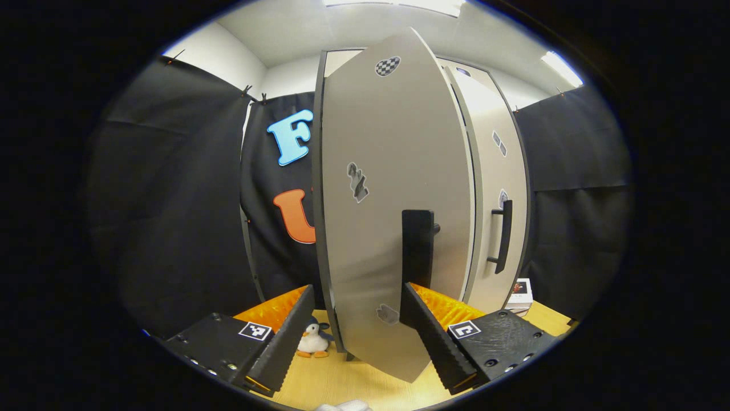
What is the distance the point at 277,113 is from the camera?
773 millimetres

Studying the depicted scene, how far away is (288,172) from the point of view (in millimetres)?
800

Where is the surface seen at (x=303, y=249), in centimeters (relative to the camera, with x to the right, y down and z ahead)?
(-28.9, 22.7, 81.4)

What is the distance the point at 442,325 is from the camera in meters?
0.073

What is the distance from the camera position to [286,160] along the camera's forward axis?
79.5 centimetres

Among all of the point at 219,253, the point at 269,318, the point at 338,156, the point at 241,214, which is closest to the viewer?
the point at 269,318

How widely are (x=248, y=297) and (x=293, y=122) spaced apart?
1.037m

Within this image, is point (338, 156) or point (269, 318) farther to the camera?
point (338, 156)

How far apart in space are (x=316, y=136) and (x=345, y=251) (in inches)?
8.91

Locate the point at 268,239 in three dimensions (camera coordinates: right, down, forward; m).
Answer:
(-0.463, 0.173, 0.781)

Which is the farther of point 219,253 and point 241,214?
point 241,214

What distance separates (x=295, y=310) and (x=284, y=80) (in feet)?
4.793

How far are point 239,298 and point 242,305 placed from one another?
0.050 meters

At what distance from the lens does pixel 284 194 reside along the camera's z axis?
2.592 ft

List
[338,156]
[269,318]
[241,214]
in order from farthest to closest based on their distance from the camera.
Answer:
[241,214], [338,156], [269,318]

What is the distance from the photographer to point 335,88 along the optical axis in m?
0.268

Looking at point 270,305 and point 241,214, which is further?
point 241,214

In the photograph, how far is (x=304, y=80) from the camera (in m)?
0.891

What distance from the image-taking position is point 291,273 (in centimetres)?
82.2

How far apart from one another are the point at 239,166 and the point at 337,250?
757mm

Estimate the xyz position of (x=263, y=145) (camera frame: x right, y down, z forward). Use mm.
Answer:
(-508, -358, 771)

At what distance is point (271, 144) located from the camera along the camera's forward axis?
784mm

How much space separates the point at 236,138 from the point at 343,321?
93.3cm
